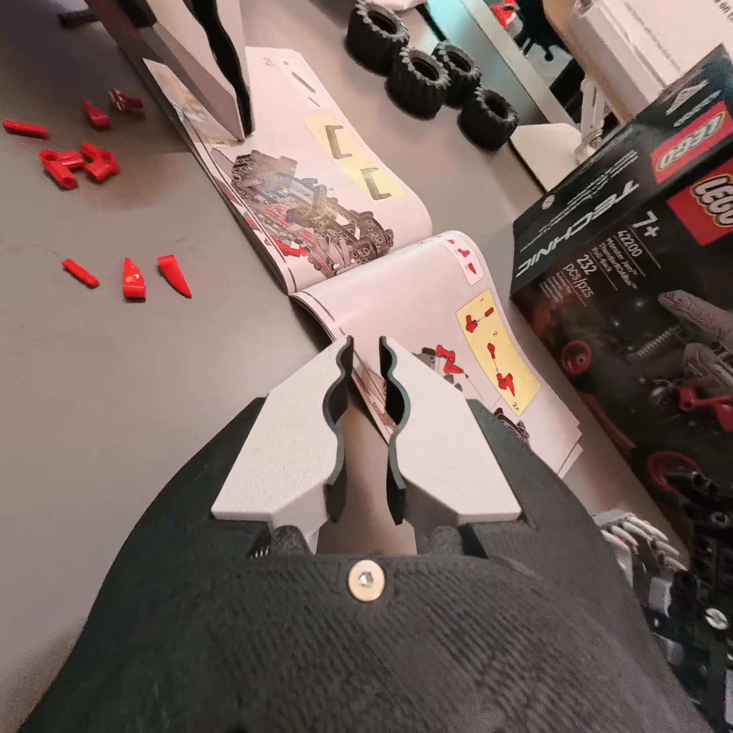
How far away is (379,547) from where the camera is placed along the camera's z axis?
0.151 m

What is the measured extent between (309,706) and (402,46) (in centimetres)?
41.2

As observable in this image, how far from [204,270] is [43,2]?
7.77 inches

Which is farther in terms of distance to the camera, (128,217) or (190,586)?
(128,217)

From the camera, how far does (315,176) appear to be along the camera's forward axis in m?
0.210

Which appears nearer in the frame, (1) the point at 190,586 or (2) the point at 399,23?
(1) the point at 190,586

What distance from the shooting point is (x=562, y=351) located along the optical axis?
0.775 feet

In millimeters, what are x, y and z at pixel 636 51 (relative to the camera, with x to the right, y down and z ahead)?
(197, -230, 224)

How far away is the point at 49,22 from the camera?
18.0cm

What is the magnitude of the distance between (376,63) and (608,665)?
40.1 cm

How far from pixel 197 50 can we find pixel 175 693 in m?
0.236

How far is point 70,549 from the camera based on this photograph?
0.112 meters

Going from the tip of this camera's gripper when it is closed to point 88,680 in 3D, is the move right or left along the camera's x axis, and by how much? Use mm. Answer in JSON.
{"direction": "left", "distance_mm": 38}

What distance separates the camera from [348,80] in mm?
269

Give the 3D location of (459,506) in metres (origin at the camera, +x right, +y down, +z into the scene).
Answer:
(0.019, 0.029, 0.064)

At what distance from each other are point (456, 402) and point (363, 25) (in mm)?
353

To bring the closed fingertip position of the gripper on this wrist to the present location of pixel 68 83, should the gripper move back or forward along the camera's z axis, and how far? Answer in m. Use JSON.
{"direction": "forward", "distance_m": 0.020}

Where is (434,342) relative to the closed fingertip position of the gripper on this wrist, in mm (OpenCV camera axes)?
(42, -1, 40)

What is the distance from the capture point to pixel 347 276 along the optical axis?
0.184m

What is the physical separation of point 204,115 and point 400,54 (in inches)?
7.40

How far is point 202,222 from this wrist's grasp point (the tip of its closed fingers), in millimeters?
117

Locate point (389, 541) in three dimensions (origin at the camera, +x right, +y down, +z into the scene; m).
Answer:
(0.012, 0.087, 0.154)

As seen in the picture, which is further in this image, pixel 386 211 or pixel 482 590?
pixel 386 211

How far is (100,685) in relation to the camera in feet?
0.130

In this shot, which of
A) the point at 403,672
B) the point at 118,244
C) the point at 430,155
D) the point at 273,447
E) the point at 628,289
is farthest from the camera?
the point at 430,155

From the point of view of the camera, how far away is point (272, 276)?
7.06 inches

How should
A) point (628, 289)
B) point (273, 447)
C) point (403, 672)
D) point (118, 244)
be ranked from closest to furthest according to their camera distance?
point (403, 672) < point (273, 447) < point (118, 244) < point (628, 289)
